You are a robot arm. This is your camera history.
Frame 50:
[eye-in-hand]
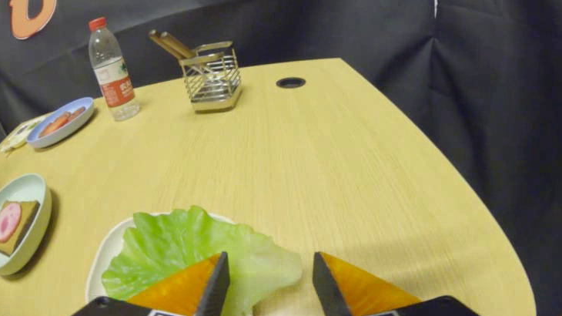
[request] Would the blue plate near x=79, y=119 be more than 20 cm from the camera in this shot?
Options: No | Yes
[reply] Yes
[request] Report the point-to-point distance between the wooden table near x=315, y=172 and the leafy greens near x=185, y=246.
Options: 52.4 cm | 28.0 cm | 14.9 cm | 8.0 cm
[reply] 14.9 cm
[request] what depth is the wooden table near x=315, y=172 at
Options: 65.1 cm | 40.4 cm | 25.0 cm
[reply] 25.0 cm
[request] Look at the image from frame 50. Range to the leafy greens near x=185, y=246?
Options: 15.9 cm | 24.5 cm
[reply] 15.9 cm
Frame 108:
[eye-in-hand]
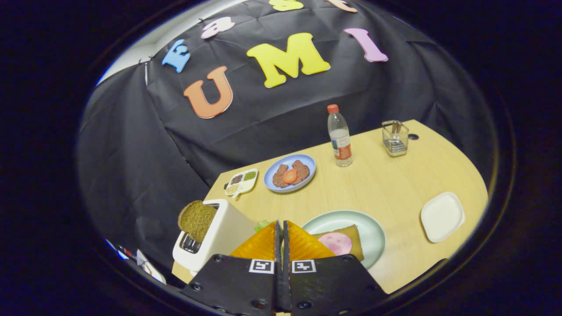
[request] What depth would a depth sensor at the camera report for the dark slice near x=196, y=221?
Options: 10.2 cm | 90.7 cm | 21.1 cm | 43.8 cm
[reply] 21.1 cm
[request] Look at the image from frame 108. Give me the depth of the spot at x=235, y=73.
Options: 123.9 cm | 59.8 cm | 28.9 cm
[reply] 59.8 cm
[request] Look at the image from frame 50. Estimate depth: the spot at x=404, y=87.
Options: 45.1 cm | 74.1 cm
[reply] 74.1 cm
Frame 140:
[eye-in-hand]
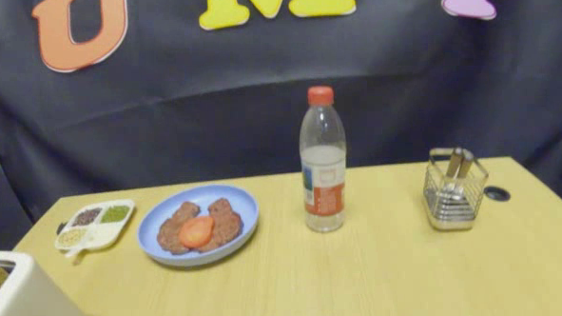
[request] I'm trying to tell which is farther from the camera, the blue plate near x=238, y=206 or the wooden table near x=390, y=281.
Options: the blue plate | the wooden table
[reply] the blue plate
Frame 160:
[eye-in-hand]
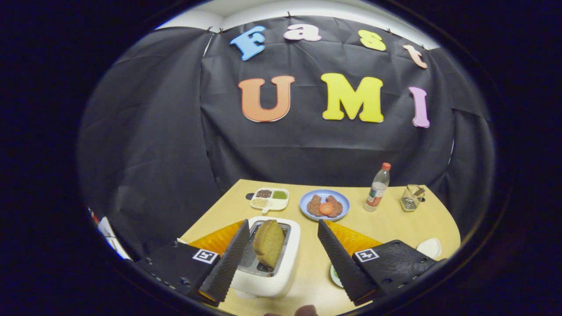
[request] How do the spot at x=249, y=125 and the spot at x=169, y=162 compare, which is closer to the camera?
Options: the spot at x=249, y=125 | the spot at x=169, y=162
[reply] the spot at x=169, y=162
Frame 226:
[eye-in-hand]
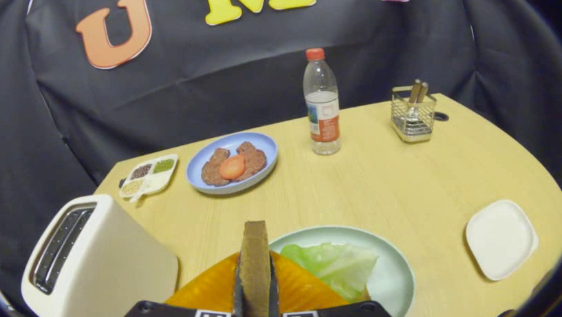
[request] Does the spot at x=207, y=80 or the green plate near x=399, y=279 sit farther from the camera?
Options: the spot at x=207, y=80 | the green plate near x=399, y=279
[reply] the spot at x=207, y=80
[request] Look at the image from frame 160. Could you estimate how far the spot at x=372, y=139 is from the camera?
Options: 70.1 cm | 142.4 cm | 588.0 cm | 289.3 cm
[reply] 70.1 cm
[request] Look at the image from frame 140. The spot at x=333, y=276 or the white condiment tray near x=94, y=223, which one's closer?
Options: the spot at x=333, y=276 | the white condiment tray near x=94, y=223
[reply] the spot at x=333, y=276
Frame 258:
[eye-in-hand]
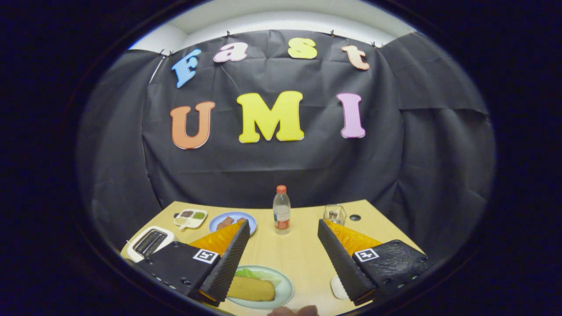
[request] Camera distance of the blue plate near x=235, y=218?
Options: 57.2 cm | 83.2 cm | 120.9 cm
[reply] 57.2 cm
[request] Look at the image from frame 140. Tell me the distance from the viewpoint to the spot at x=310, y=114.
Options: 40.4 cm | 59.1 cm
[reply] 40.4 cm
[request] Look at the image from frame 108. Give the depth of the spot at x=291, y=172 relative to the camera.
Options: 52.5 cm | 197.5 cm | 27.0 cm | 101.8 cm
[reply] 52.5 cm
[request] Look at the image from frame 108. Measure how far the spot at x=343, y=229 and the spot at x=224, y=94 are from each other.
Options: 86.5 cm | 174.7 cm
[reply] 86.5 cm
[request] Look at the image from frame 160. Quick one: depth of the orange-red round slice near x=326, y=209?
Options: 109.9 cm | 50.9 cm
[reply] 50.9 cm
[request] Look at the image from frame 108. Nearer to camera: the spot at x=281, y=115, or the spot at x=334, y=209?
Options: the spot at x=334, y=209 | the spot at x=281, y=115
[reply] the spot at x=334, y=209
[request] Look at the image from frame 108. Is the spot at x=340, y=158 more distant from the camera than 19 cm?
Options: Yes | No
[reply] Yes
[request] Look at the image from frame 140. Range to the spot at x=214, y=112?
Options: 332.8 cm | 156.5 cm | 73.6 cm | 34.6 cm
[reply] 73.6 cm
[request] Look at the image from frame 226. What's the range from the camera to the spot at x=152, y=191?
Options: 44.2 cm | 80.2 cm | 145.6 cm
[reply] 44.2 cm
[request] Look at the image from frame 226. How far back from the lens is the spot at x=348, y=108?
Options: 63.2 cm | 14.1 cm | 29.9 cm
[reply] 63.2 cm
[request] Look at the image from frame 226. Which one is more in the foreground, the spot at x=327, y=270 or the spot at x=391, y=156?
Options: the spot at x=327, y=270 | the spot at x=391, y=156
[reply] the spot at x=327, y=270
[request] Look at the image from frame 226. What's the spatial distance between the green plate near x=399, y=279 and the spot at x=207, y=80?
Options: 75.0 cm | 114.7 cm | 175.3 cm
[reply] 75.0 cm
